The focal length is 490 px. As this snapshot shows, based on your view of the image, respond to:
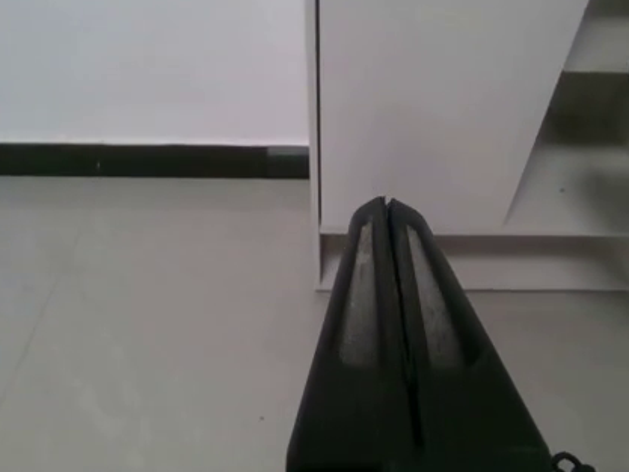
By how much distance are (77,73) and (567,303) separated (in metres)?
0.891

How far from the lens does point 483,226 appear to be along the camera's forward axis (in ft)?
2.221

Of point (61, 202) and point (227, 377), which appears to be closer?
point (227, 377)

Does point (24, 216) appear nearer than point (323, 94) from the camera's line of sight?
No

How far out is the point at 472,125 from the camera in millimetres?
550

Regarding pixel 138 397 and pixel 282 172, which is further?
pixel 282 172

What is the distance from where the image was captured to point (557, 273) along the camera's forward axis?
0.810 metres

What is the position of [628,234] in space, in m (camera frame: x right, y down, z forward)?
(0.454, -0.002, 0.678)

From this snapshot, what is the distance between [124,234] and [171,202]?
100mm

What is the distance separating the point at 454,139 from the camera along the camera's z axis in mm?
565

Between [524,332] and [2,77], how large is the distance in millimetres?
937

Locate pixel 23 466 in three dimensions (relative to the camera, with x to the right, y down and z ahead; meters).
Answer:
(-0.363, 0.289, 0.632)

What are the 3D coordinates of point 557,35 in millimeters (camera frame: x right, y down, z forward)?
(241, -199, 469)

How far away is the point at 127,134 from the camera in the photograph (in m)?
0.897

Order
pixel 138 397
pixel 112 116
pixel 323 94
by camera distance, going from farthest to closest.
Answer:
pixel 112 116, pixel 138 397, pixel 323 94

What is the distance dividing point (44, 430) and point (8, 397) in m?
0.079

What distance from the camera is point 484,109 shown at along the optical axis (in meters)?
0.533

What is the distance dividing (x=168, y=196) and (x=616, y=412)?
81.4cm

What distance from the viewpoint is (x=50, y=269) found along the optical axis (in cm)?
82.7

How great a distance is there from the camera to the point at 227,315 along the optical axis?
0.770m

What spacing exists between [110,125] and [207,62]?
0.731 feet

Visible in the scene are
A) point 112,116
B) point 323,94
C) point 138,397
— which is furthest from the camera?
point 112,116

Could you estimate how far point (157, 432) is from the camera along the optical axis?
0.656m
